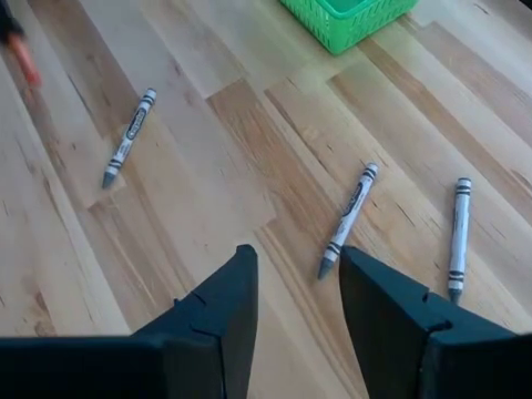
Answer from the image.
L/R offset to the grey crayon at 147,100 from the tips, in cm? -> 11.2 to the left
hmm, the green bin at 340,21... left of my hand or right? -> right
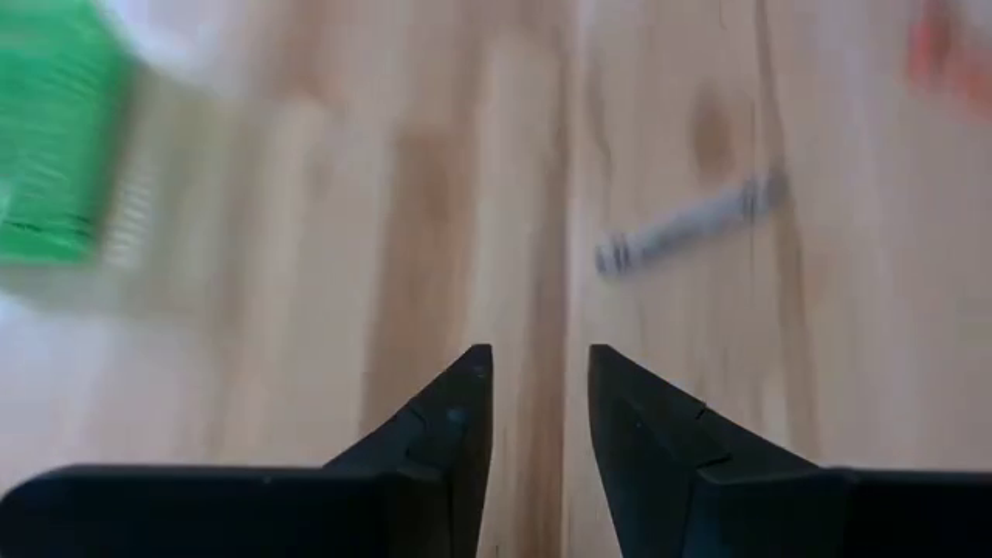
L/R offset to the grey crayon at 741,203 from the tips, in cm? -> 9.9 to the right
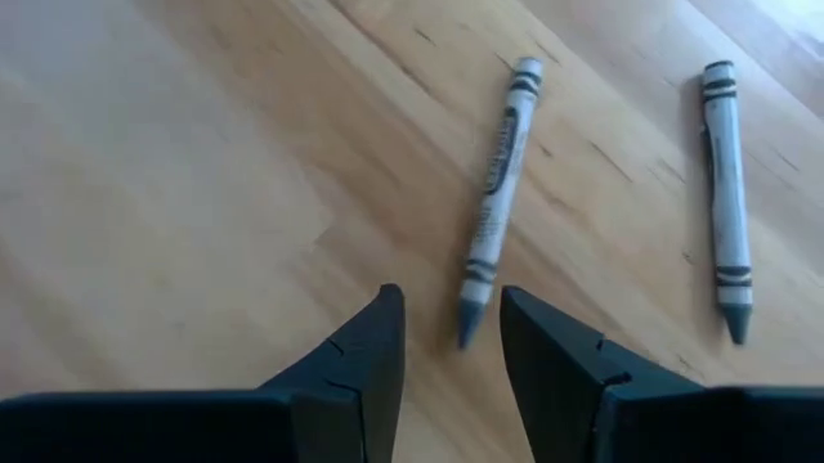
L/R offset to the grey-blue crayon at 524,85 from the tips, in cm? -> 2.2 to the right
